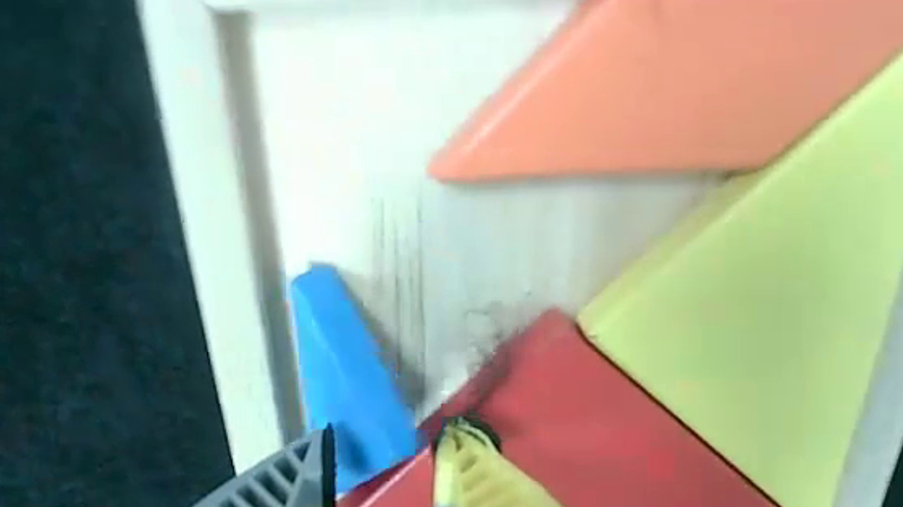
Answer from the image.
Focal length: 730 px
**Question:** Which way should the red triangle at (638,480) slide to reach the farther side edge of the photo, right or left?
**Answer:** left

**Question:** Which side of the photo, top or bottom, should a crop start from so that the red triangle at (638,480) disappears before the yellow triangle at (750,323)?
**Answer:** bottom

**Question:** Which way must the camera pan, left or right, for the red triangle at (638,480) to leave the frame without ever passing the middle?
**Answer:** left

**Question:** Say the yellow triangle at (750,323) is blown leftward. Does it drift toward the middle or the edge of the image?
**Answer:** the middle

**Question:** Split the photo with one vertical cut so the yellow triangle at (750,323) and the blue triangle at (351,393) land in different parts: is the blue triangle at (351,393) in the left or right part?
**Answer:** left

